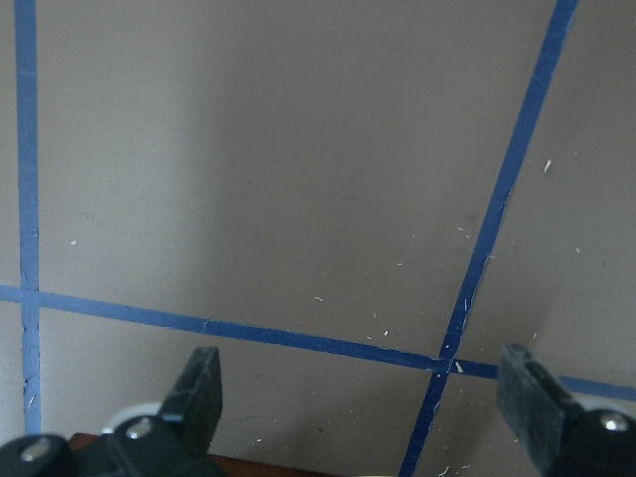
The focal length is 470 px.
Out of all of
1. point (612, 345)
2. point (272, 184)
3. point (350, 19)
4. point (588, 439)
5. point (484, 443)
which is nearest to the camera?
point (588, 439)

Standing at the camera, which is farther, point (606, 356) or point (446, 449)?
point (446, 449)

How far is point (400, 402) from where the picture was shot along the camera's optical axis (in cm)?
28.3

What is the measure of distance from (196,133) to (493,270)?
6.78 inches

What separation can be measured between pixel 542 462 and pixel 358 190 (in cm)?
15.2

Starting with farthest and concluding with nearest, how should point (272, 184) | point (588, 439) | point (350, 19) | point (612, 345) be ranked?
point (612, 345), point (272, 184), point (350, 19), point (588, 439)

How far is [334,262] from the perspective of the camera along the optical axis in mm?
253

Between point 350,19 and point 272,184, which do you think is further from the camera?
point 272,184

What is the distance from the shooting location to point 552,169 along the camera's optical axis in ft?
0.773

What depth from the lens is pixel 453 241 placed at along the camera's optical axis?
24.8cm

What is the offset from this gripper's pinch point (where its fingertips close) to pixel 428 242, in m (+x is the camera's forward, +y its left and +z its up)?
(0.090, -0.044, 0.036)

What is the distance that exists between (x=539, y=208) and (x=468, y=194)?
3.8cm

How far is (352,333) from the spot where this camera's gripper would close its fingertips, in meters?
0.109

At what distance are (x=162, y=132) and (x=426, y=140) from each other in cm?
13.1

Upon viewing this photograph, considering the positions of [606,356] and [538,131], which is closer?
[538,131]

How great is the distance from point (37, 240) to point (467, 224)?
23.0 centimetres

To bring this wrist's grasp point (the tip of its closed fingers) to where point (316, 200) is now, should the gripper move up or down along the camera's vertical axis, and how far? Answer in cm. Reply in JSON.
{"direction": "up", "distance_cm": 5.8}

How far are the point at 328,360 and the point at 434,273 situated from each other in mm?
80

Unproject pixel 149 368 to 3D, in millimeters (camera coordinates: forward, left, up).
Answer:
(275, 105, -78)

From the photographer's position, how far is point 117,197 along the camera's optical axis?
24.1 centimetres

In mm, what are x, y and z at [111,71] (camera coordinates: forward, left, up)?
(220, 102, 79)

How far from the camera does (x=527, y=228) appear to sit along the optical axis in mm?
246

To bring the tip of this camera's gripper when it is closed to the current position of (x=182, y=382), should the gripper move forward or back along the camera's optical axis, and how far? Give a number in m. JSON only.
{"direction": "back", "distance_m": 0.040}

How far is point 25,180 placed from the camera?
23.7 centimetres

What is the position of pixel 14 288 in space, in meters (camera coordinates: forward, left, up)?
(0.258, 0.174, -0.029)

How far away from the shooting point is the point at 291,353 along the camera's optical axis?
272 mm

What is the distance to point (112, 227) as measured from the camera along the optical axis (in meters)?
0.246
